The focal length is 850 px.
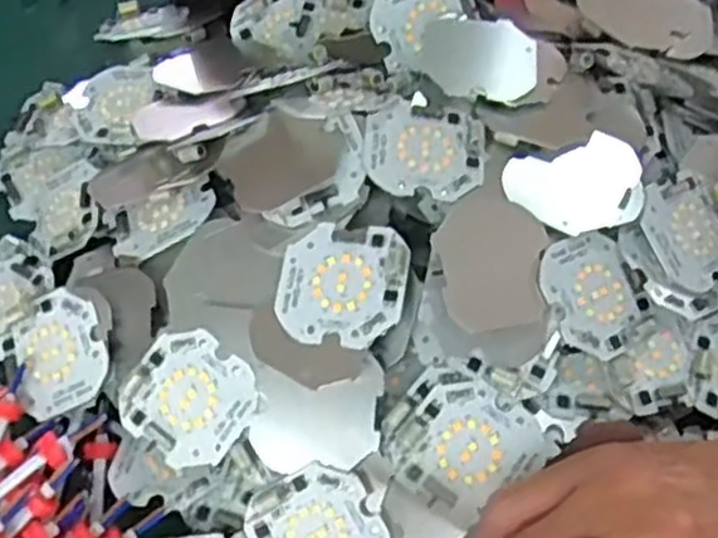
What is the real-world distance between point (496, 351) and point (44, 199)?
23.0cm

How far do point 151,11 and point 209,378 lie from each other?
0.760ft

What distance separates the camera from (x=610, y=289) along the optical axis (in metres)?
0.320

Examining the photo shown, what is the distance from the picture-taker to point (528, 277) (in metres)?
0.312

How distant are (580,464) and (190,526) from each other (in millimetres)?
155

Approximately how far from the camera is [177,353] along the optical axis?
0.323m

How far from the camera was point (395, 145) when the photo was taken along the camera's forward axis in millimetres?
330

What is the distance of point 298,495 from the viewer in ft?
1.006

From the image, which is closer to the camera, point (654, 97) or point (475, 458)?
point (475, 458)

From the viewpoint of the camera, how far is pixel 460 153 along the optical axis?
331mm

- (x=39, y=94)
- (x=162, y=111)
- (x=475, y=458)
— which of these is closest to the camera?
(x=475, y=458)

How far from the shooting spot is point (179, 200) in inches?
14.15

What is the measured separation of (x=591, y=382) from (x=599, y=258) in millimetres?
48

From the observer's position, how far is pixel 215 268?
13.23 inches

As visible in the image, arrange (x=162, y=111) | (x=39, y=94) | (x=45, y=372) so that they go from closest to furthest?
(x=45, y=372) < (x=162, y=111) < (x=39, y=94)

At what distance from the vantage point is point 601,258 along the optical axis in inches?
12.77

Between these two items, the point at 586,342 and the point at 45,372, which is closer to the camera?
the point at 586,342

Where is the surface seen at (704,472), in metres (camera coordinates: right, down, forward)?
(0.107, 0.063, 0.258)

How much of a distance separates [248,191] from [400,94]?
7.5 centimetres

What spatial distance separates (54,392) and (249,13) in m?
0.199

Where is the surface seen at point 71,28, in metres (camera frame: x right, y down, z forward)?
(-0.157, -0.132, 0.471)

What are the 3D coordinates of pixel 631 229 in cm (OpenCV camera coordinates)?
(10.7, -1.6, 32.9)
